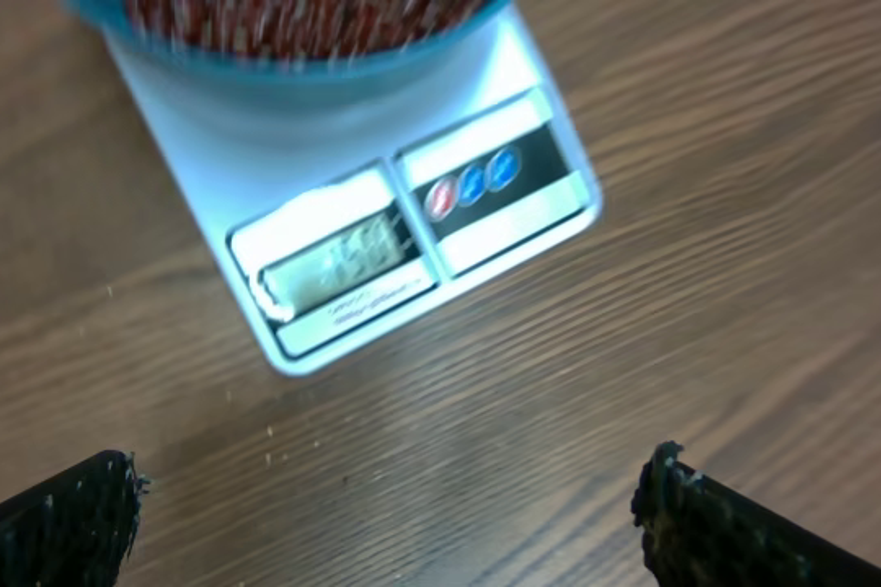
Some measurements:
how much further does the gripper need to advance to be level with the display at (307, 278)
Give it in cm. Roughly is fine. 12 cm.
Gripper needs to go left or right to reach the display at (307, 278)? Left.
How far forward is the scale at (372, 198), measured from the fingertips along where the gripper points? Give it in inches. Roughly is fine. 5 in.
